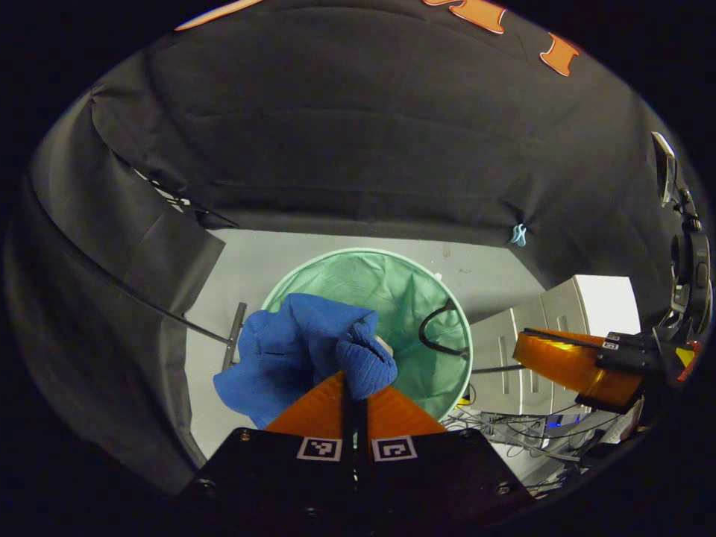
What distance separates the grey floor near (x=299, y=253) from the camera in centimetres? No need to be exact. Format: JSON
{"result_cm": 98}
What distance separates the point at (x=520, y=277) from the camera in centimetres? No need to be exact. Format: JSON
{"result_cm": 110}
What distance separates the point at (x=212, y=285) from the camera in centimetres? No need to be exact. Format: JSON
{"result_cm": 85}
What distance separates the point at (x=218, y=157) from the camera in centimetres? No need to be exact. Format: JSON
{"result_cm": 56}
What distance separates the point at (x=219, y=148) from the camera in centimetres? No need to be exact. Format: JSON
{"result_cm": 53}
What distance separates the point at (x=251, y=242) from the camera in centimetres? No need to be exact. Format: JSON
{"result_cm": 97}
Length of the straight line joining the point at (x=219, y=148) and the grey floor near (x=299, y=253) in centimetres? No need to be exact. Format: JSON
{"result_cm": 58}
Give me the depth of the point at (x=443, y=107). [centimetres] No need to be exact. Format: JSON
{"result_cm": 45}
